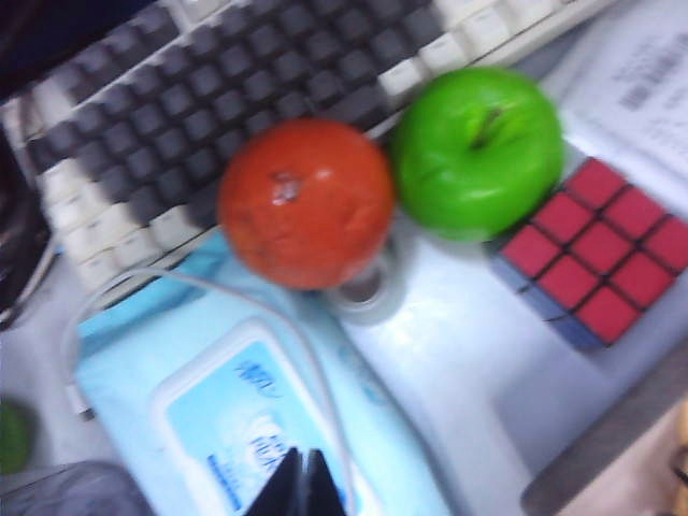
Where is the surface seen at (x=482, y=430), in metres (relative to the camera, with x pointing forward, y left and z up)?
(0.246, -0.065, -0.086)

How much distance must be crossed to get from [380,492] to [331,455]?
2.7 cm

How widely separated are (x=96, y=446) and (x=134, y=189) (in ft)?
0.496

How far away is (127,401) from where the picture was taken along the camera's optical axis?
0.805ft

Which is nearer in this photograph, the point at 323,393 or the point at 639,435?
the point at 639,435

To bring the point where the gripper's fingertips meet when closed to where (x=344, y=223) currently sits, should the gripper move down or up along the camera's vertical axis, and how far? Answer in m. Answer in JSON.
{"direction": "up", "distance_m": 0.052}

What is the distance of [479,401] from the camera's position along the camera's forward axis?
24.9 cm

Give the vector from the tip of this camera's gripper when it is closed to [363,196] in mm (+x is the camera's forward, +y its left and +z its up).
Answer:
(101, -13, 63)

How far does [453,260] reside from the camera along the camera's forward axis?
26.3 centimetres

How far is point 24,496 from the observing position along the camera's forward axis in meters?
0.236

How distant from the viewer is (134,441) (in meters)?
0.241

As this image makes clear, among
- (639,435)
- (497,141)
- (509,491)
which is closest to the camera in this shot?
(639,435)

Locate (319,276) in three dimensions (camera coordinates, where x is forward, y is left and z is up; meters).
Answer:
(0.204, 0.014, -0.007)

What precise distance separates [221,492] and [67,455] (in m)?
0.126

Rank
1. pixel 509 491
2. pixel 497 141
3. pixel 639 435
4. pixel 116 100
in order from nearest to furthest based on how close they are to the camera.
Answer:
pixel 639 435 < pixel 497 141 < pixel 509 491 < pixel 116 100

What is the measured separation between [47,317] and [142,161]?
129 millimetres

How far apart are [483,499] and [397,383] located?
6.8 cm

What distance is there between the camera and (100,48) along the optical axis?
0.885 ft

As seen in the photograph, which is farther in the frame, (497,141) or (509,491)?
(509,491)

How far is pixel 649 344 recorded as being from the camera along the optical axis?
237 millimetres

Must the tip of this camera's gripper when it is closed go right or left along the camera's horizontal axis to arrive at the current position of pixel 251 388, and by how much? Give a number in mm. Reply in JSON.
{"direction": "left", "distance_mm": 39}

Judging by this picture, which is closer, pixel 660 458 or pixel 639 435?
pixel 639 435

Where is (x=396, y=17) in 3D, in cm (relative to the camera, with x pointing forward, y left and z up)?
(24.7, -2.2, 12.2)

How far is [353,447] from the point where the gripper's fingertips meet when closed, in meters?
0.135

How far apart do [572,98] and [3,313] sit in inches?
14.14

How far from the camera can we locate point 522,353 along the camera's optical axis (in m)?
0.249

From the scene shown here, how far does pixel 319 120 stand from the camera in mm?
209
